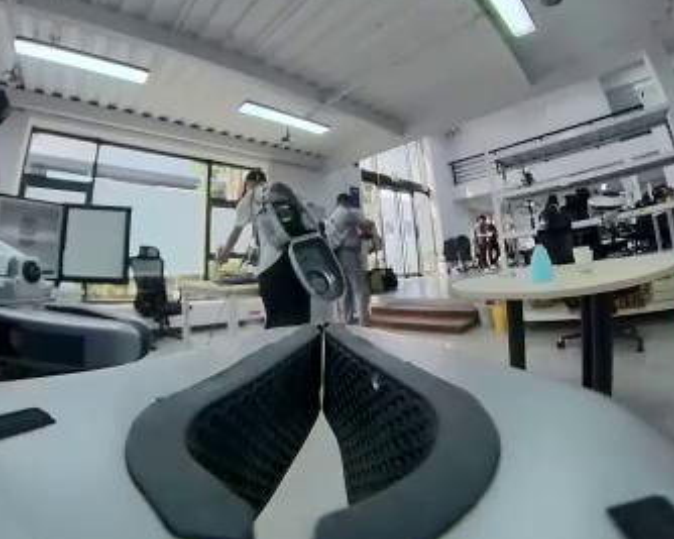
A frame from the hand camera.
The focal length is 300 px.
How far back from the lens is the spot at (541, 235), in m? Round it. Around 2.36 m.
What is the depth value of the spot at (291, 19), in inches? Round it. It's roughly 76 in from the lens.
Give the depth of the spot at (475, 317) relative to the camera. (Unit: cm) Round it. The spot at (475, 317) sits about 368 cm away.
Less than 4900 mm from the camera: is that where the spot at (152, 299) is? Yes
